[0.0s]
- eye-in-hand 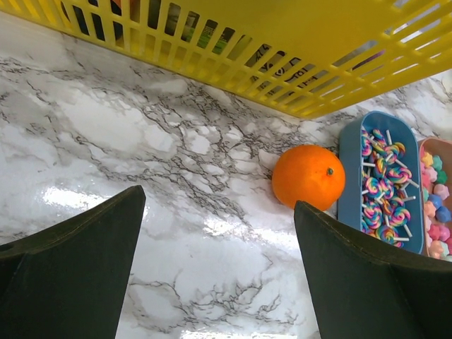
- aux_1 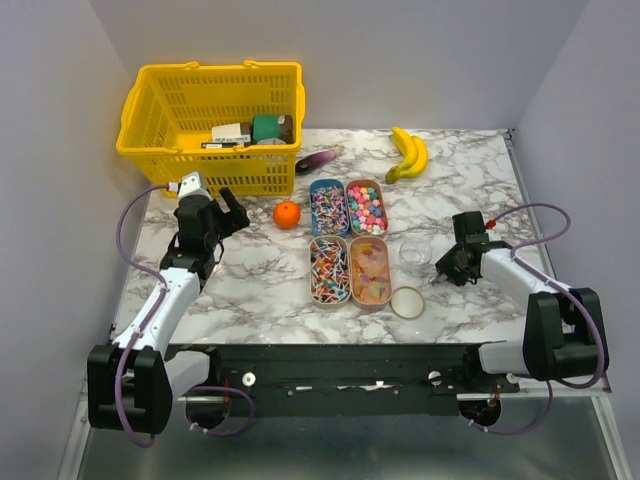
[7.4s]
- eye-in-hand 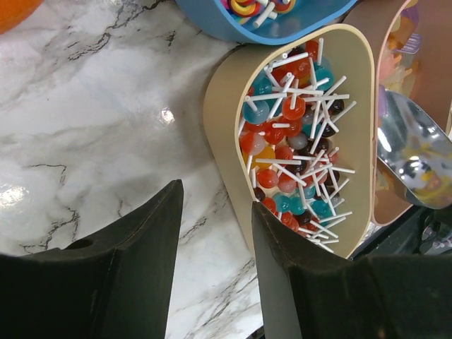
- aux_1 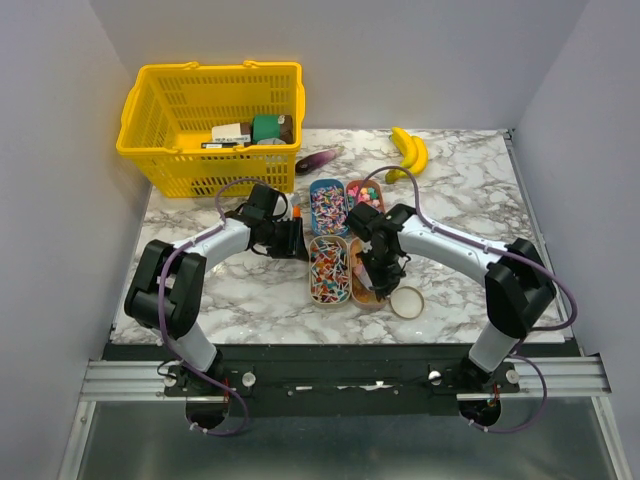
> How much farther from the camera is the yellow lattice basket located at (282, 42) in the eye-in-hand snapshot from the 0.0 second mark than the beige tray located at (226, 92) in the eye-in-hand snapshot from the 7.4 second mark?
0.088 metres.
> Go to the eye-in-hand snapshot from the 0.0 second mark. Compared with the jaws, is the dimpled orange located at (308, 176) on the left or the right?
Right.
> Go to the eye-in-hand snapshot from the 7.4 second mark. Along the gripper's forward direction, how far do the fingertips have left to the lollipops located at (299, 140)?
0.057 metres.
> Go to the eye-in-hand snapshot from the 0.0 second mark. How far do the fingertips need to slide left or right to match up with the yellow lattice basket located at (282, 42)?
Right by 0.050 metres.
